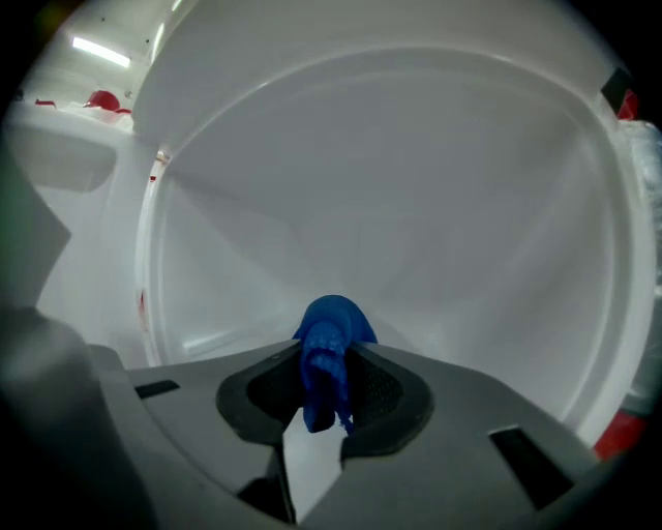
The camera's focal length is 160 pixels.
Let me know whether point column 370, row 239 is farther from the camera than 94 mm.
Yep
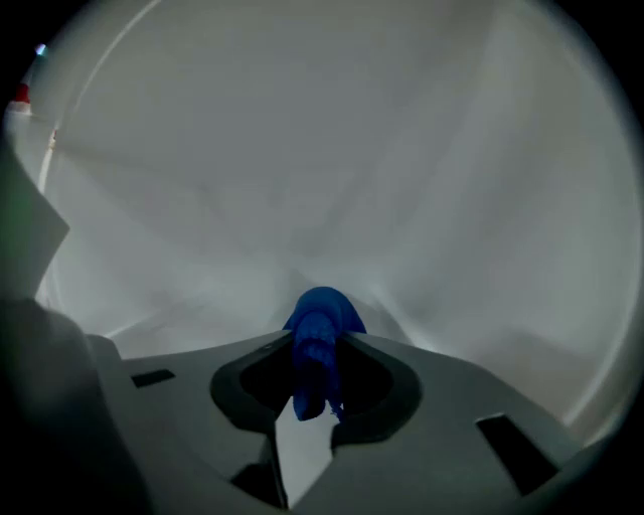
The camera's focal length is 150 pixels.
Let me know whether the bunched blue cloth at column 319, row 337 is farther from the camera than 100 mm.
Nope
